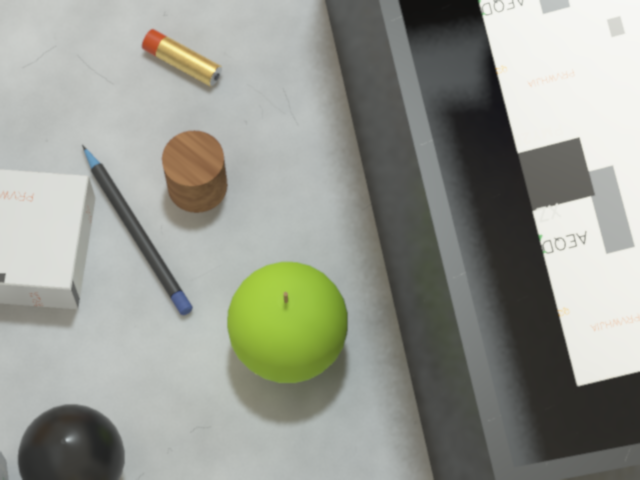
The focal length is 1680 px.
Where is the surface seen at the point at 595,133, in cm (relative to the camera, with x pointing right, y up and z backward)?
(13.2, 5.1, -80.6)

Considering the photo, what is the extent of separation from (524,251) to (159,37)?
0.256 meters

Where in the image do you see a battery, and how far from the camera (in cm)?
(181, 57), 101.5 cm

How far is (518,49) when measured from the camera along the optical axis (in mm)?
821

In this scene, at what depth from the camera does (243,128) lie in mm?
1010

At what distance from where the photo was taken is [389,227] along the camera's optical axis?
0.914 metres

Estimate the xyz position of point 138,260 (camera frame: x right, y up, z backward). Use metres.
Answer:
(-0.105, -0.012, -0.975)

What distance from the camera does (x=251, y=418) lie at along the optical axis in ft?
3.068

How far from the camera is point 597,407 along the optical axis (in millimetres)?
933

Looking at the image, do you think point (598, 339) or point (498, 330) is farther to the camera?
point (498, 330)

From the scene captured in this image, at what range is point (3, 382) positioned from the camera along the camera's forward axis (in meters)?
0.945

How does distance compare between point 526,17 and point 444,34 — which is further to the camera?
point 444,34

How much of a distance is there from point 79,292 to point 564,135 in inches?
12.12

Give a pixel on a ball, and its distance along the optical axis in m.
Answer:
(71, 446), 0.871 m

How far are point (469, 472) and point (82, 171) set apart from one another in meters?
0.344

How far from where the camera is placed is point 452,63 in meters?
1.023

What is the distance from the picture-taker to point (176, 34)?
3.403 ft

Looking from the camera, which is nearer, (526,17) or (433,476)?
(526,17)

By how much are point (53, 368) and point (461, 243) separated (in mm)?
244
